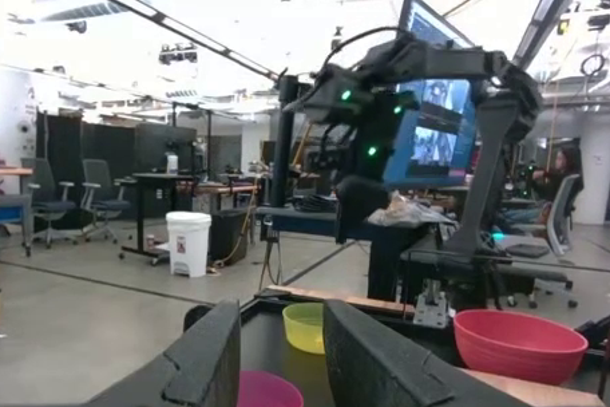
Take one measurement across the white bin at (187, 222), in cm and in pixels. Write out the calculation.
Actual size ≈ 38.0 cm
Opposite edges: (169, 244), (208, 244)
Apparent size = 208 − 169 = 39 px
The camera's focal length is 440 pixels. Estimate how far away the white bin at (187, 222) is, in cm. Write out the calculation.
Depth = focal length × actual size ÷ apparent size = 440 × 38.0 ÷ 39 = 428.7 cm
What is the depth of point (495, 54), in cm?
60.8
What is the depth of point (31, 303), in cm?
334.0
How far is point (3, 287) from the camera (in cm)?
372.7
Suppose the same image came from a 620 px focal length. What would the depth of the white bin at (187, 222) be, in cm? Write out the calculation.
Depth = focal length × actual size ÷ apparent size = 620 × 38.0 ÷ 39 = 604.1 cm
